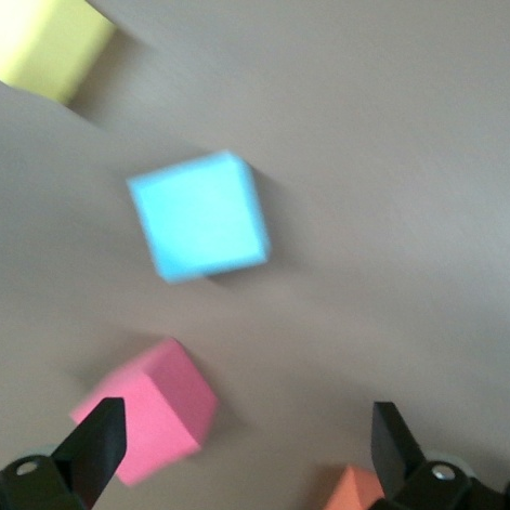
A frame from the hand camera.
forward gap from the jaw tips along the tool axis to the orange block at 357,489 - 12.7 centimetres
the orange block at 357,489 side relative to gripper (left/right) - right
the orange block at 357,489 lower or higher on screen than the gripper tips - lower
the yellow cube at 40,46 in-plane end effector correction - 12.0 centimetres left; 17.7 centimetres up
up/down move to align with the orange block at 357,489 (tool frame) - 11.2 centimetres down
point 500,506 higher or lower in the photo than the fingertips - lower
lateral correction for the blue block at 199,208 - left
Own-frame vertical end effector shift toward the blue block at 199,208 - up
